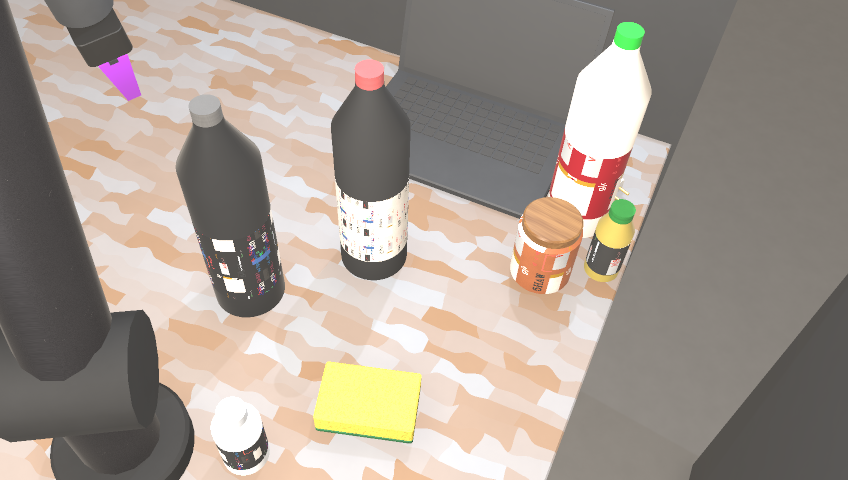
### Checking: how far is the bottle at (611, 242) from my camera right now in centimeters? Round it. Leave out the unit.
93

### How much greater is the camera distance to the laptop at (493, 92) than to the sponge at (368, 402) in centimeters? Round it. Leave out the unit.
35

### Answer this for the image: the spot at pixel (774, 135) closer to the camera than the spot at pixel (611, 225)?
Nope

### Figure out whether the spot at pixel (474, 170) or the spot at pixel (401, 384) is nearer the camera.
spot at pixel (401, 384)

### how far away is the spot at pixel (380, 369) from the camera in this shot
In centimeters, please. Round it. Leave out the unit.
87

